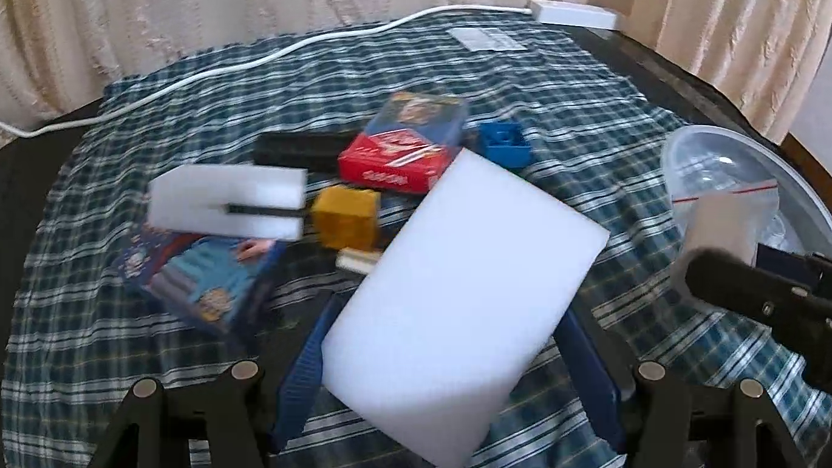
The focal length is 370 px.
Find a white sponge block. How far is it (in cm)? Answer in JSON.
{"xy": [429, 349], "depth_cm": 9.2}
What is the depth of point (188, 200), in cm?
15.4
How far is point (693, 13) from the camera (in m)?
0.52
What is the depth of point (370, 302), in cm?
9.7
